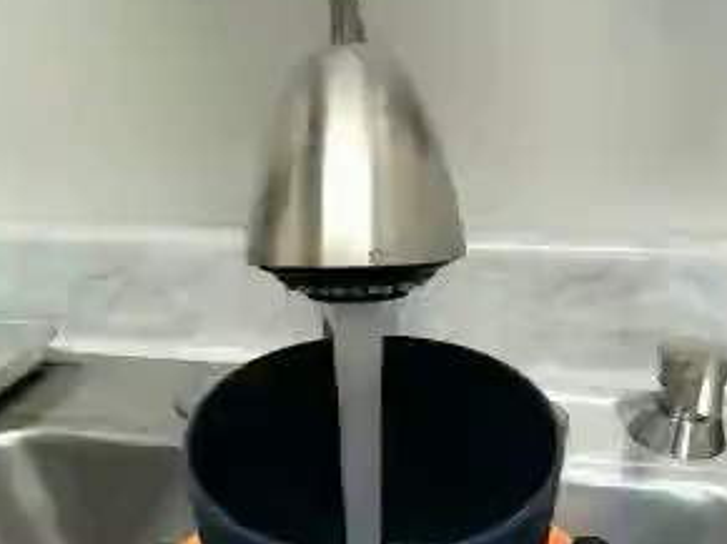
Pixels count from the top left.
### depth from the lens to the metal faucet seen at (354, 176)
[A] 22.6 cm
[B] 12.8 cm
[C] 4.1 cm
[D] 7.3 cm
B

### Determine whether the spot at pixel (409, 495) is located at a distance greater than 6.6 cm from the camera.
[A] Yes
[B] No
A

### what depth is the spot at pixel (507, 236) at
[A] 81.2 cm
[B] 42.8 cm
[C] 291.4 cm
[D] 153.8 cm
B

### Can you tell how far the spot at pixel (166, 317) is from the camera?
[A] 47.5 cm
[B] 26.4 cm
A

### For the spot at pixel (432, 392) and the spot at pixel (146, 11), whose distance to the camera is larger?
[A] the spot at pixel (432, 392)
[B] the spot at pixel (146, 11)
B

